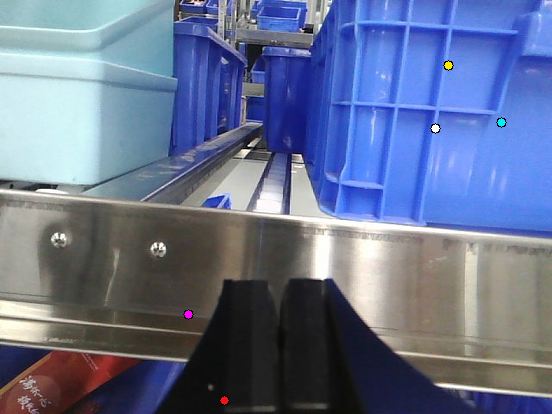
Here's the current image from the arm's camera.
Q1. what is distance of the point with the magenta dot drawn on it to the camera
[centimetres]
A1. Roughly 24.8 cm from the viewpoint.

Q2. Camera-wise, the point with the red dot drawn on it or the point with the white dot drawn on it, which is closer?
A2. That would be the point with the red dot drawn on it.

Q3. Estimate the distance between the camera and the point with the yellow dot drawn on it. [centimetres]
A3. The camera is 27.3 cm from the point with the yellow dot drawn on it.

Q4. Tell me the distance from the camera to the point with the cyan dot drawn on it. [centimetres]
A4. Close to 28.0 cm.

